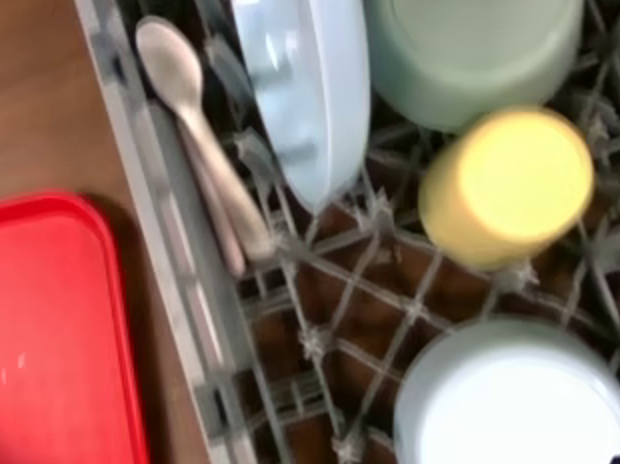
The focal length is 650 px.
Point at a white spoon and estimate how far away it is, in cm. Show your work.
Pixel: (171, 61)
Edge pixels: (149, 18), (268, 256)
Size in pixels = sqrt((268 - 149)^2 + (256 - 18)^2) = 266 px
Physical size ≈ 15.4 cm
Distance = focal length * physical size / size in pixels = 650 * 15.4 / 266 = 37.6 cm
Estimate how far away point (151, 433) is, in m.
0.412
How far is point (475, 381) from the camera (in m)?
0.294
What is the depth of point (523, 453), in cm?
28.7
